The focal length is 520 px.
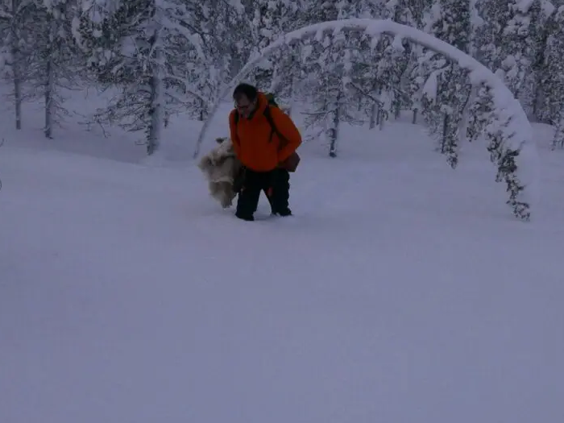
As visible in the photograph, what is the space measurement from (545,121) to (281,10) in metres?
41.0

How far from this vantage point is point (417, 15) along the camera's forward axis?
95.2 feet

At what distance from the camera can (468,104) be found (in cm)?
990

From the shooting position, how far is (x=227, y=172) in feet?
24.7

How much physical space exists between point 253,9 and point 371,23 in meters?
26.4

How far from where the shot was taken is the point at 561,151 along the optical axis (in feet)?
135

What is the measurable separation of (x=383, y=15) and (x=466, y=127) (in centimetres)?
2069

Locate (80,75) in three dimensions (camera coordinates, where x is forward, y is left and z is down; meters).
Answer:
(21.58, 8.20, -5.55)

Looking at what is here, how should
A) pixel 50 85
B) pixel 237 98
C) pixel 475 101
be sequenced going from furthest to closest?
pixel 50 85, pixel 475 101, pixel 237 98

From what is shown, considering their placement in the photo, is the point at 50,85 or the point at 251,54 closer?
the point at 251,54

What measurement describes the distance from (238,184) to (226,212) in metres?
0.52

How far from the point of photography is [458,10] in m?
29.4

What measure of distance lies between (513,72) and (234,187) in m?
36.3

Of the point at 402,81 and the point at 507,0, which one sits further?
the point at 507,0

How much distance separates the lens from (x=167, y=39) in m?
17.3

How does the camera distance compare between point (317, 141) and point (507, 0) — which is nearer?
point (317, 141)

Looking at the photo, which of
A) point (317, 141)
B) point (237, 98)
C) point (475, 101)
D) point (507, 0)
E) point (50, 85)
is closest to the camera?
point (237, 98)

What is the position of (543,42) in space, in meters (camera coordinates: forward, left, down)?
(46.70, -23.69, -15.34)

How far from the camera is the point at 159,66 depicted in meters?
16.9

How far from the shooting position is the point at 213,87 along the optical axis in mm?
18058

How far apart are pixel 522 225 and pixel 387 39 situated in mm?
6115

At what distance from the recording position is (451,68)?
9897 millimetres

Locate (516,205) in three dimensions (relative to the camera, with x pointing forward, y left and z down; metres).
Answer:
(9.51, -4.32, -0.11)
